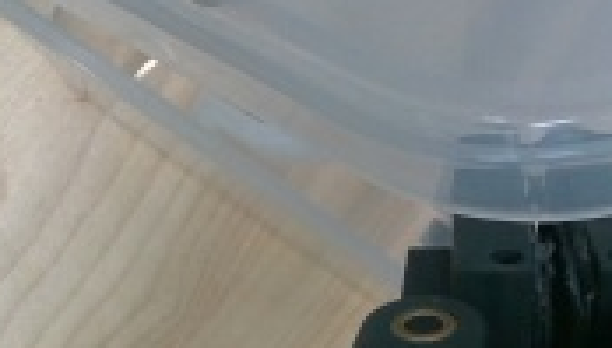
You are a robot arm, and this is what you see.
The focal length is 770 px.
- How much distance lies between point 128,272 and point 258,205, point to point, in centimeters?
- 4 cm.
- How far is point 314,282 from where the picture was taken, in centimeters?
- 25 cm.
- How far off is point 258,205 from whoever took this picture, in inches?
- 10 in.
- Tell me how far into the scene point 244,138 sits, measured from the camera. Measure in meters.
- 0.26 m.
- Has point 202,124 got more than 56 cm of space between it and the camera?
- No.
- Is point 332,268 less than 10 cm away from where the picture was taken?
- No.
